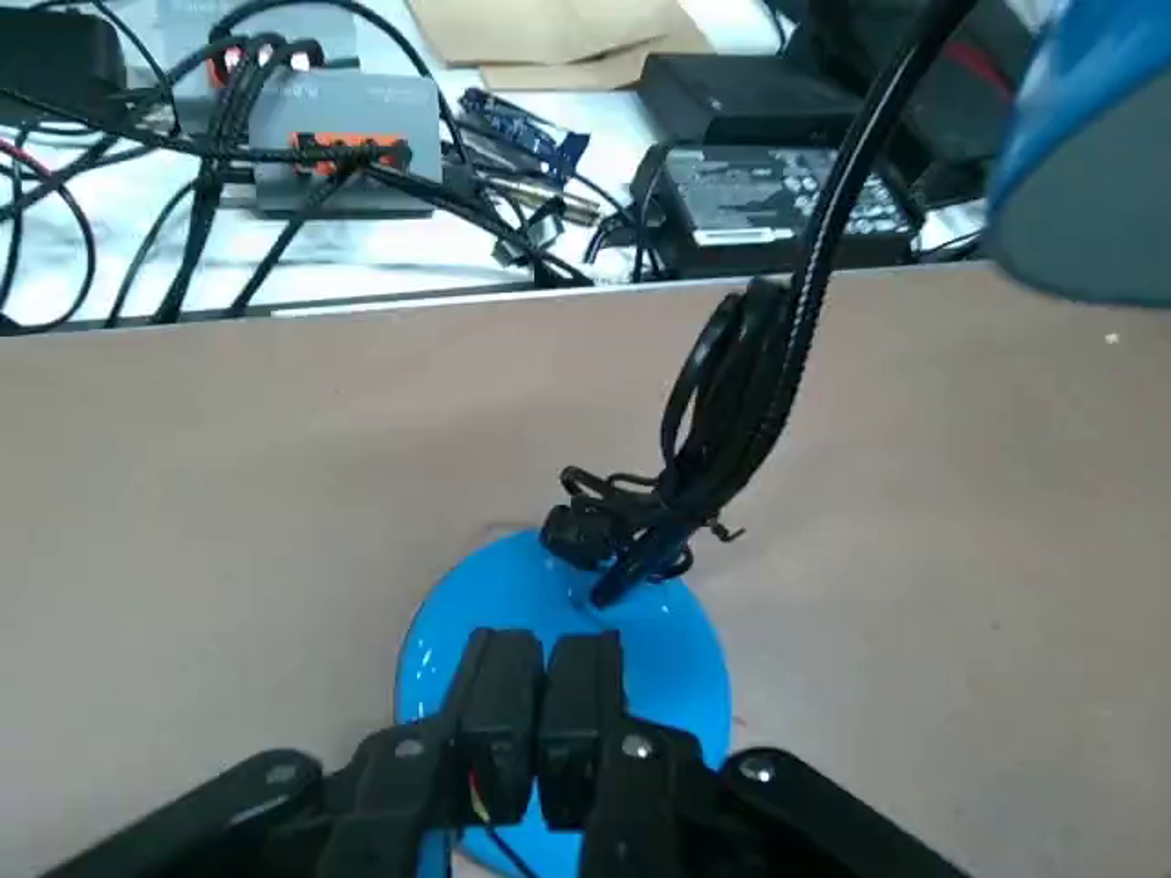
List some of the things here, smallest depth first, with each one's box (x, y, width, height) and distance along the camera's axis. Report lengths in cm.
- blue desk lamp: [395, 0, 776, 878], 10.0 cm
- black cable: [542, 0, 435, 605], 18.2 cm
- black cable: [152, 33, 139, 291], 30.5 cm
- black cable: [227, 166, 128, 150], 31.2 cm
- black cable: [364, 166, 229, 119], 34.0 cm
- gray metal box: [249, 70, 194, 146], 34.4 cm
- black power adapter: [0, 7, 126, 119], 34.4 cm
- black power adapter: [637, 53, 223, 93], 45.7 cm
- black cable: [911, 230, 72, 35], 54.0 cm

